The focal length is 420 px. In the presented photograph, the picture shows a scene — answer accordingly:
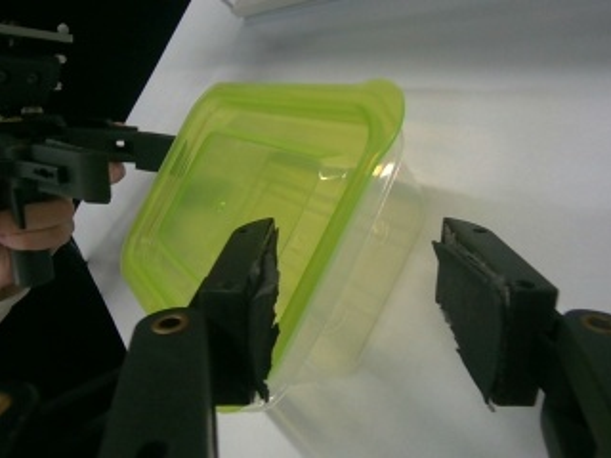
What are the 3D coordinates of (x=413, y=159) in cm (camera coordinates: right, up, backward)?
(4.5, 2.9, -17.0)

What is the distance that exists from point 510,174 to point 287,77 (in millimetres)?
177

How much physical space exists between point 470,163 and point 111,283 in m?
0.32

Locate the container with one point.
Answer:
(245, 191)

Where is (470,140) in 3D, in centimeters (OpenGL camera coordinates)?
(6.2, 3.3, -15.3)

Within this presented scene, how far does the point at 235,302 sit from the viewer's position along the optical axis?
0.08 metres

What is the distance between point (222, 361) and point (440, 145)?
0.12 metres

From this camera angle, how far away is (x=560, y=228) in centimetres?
12.0

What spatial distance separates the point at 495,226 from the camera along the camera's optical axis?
13.5 cm

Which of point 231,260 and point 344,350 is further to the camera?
point 344,350

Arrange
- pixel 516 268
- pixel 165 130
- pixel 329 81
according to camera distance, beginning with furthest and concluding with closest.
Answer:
1. pixel 165 130
2. pixel 329 81
3. pixel 516 268

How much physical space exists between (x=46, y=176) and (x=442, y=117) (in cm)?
18.5

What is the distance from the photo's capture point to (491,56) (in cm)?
16.0

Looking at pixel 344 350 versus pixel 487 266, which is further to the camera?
pixel 344 350

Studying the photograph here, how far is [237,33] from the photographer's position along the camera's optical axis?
0.36m

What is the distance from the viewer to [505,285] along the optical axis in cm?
7.0

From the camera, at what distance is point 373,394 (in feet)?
0.48

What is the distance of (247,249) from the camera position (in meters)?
0.10
